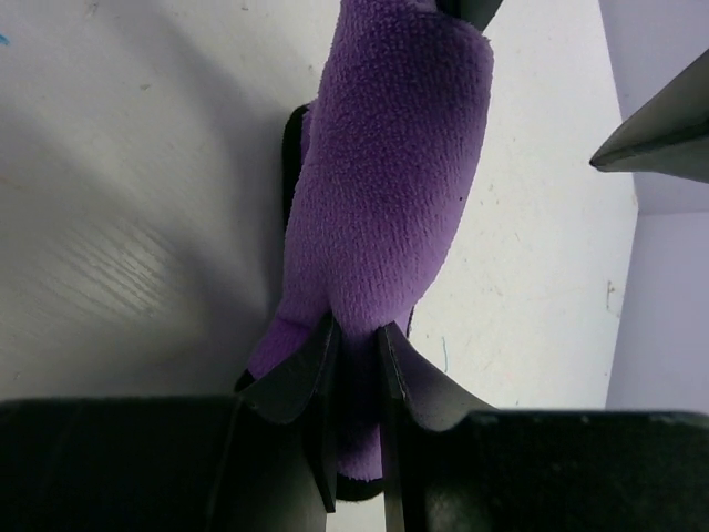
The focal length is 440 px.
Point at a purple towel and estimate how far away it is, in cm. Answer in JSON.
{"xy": [394, 124], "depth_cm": 11.4}
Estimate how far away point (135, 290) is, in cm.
13.9
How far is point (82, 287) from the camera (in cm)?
12.8
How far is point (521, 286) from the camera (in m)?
0.377
